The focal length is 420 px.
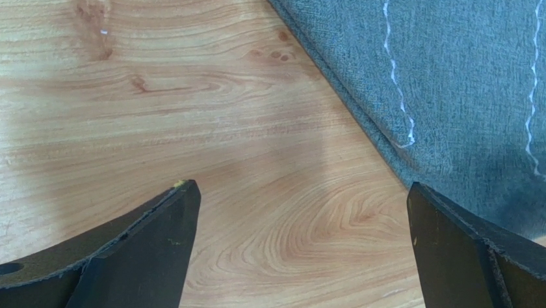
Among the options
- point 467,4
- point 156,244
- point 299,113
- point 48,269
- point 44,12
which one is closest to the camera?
point 48,269

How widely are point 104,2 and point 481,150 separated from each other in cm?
25.7

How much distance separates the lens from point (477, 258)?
88mm

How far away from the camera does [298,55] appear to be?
0.230m

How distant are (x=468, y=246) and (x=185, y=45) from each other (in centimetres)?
15.8

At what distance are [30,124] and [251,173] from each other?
0.101 meters

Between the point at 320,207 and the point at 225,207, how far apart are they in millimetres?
57

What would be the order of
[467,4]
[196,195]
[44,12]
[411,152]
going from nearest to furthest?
[196,195]
[44,12]
[411,152]
[467,4]

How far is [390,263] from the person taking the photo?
267mm

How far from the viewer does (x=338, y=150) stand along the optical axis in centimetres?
24.5

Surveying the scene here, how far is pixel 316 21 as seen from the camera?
22.8 centimetres

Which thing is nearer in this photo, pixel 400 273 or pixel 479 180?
pixel 400 273

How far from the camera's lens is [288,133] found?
23.0 centimetres

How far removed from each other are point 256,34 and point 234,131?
51mm

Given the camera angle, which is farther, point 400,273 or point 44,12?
point 400,273

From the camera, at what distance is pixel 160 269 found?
0.376 feet

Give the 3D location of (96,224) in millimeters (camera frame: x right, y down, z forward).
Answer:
(-77, 31, 193)

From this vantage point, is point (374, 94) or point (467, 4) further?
point (467, 4)

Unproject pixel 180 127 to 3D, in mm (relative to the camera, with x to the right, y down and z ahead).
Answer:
(-44, -13, 205)

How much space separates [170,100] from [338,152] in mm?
99

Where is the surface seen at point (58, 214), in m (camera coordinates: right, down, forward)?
(-0.090, 0.026, 0.186)

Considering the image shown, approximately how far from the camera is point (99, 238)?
97 millimetres

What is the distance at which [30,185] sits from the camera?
18.1cm
